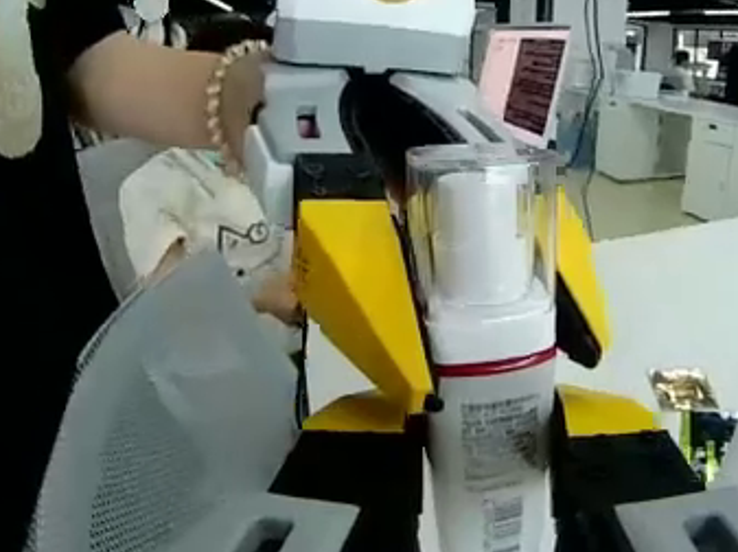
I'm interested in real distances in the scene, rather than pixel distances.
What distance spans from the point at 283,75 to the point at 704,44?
6067mm

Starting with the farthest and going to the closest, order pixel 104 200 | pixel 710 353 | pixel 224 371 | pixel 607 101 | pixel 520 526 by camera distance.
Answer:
1. pixel 607 101
2. pixel 104 200
3. pixel 710 353
4. pixel 224 371
5. pixel 520 526

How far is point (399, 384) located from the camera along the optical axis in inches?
3.36

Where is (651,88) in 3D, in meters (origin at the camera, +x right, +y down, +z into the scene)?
(2.312, -1.521, 3.082)

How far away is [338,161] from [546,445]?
86 mm

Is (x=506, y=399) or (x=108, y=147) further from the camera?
(x=108, y=147)

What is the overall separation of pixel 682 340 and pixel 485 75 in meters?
0.715

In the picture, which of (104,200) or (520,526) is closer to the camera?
(520,526)

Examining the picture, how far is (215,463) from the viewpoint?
319mm

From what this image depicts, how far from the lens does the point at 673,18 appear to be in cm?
406.2

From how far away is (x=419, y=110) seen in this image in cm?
15.4

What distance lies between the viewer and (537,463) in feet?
0.309

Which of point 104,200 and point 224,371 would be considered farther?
point 104,200

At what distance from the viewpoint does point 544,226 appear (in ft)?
0.258

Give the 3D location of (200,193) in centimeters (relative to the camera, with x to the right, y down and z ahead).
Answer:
(-33.4, -14.2, 85.3)

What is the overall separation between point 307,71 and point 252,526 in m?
0.145

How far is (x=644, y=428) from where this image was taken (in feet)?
0.261

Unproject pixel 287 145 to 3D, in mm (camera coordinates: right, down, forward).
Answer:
(-23, -35, 124)

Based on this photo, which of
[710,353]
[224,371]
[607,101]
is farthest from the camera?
[607,101]

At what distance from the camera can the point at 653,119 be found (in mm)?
3166

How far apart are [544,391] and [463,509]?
3.5 cm

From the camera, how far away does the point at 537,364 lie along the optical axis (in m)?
0.087

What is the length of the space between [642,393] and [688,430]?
70 mm
